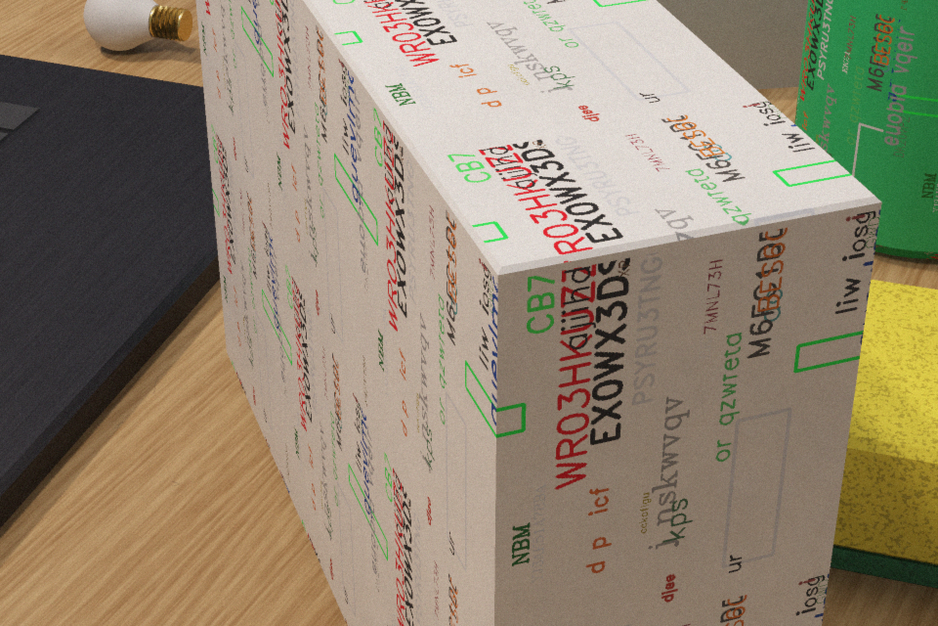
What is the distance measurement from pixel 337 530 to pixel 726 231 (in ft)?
0.52

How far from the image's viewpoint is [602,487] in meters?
0.28

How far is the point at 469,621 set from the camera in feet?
0.99

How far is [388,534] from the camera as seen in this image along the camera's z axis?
0.35 metres

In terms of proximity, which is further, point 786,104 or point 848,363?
point 786,104

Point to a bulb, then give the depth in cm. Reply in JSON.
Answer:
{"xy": [134, 22], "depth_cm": 64.6}

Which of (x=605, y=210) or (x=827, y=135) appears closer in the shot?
(x=605, y=210)

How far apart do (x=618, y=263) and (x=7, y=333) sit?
26.7 centimetres

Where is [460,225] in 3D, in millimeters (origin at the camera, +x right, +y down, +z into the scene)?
(-1, -13, 265)

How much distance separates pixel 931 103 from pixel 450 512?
259 mm

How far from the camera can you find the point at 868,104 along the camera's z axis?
51.3 centimetres

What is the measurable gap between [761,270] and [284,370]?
17.4 cm

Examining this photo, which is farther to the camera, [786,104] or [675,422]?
[786,104]

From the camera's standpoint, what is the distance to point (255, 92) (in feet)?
1.28

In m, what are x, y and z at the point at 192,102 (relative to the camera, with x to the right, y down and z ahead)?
(-0.091, -0.069, 0.598)

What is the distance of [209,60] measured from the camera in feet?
1.43

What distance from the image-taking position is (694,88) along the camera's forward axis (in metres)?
0.30

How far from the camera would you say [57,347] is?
47.7cm
